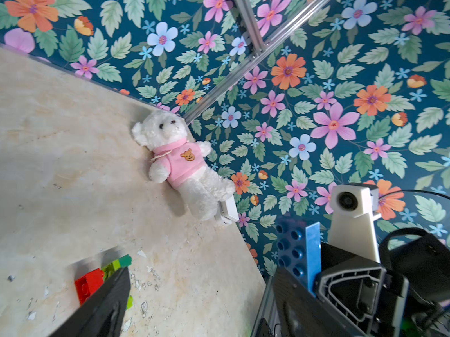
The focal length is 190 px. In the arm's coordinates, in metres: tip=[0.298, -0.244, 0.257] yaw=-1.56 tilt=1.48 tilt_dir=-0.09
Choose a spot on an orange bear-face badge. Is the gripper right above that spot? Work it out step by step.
Orange bear-face badge: pixel (189, 156)
Going straight down, the gripper lands: below the picture
Offset right in the picture ≈ 0.094 m
Offset up in the picture ≈ 0.381 m
Picture right, in the arm's axes = (cos(yaw), sin(yaw)) = (cos(-1.56), sin(-1.56)) = (0.011, -1.000)
Picture up, in the arm's axes = (-sin(yaw), cos(yaw)) = (1.000, 0.011)
Move = offset right * picture right + offset up * picture up = 0.094 * (0.011, -1.000) + 0.381 * (1.000, 0.011) = (0.382, -0.090) m
New position = tip + move = (0.298, -0.244) + (0.382, -0.090) = (0.680, -0.334) m
Distance to move = sqrt(0.382^2 + (-0.090)^2) = 0.392 m
Lined up (within 0.02 m)? 0.392 >= 0.02, so no
